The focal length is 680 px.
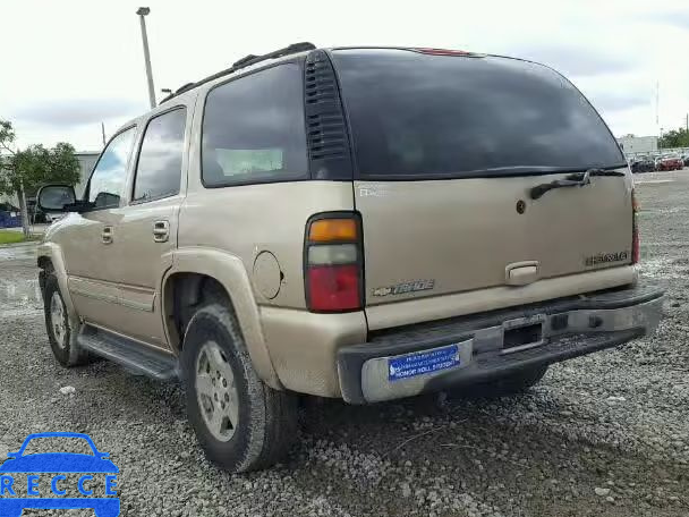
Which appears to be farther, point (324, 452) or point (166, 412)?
point (166, 412)

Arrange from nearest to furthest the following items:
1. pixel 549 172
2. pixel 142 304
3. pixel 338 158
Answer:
1. pixel 338 158
2. pixel 549 172
3. pixel 142 304

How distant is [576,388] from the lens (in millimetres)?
4377

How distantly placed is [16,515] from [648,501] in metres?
2.80

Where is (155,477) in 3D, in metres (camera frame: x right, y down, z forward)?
(-0.95, 1.10, 3.42)

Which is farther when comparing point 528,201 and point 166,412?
point 166,412

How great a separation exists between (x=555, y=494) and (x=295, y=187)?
1.75 meters

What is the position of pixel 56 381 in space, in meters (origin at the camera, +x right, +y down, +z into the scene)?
(-2.28, 0.97, 5.37)

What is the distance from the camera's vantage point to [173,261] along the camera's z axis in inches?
140

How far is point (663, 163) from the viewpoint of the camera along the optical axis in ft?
202

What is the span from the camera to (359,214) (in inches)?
107

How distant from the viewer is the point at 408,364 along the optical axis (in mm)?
2691

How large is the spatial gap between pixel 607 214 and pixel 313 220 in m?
1.63

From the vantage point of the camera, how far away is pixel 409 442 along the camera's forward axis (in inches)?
142

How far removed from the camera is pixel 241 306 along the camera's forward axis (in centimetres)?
303

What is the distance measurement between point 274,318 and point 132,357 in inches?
70.4

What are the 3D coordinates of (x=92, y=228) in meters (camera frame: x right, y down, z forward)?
(-1.76, -0.21, 4.76)

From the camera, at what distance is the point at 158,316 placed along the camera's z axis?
12.7 feet

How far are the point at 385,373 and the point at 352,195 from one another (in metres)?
0.71

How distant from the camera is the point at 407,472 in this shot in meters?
3.28

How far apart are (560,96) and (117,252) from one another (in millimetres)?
2817

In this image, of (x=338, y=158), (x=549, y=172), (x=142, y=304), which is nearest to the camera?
(x=338, y=158)
